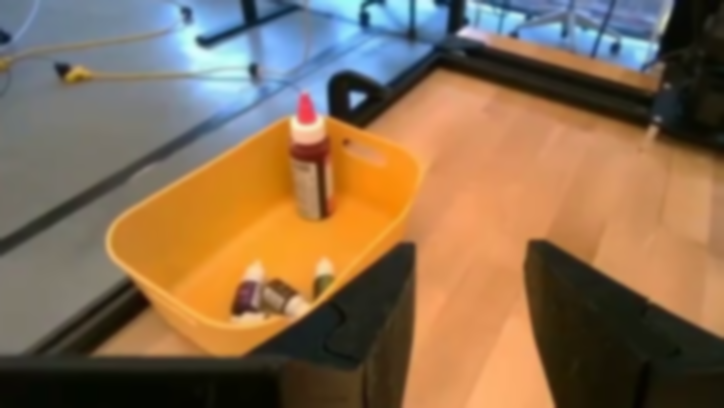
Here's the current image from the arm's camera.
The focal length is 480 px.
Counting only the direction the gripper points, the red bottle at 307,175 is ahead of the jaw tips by 28.7 centimetres.
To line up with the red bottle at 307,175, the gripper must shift left.
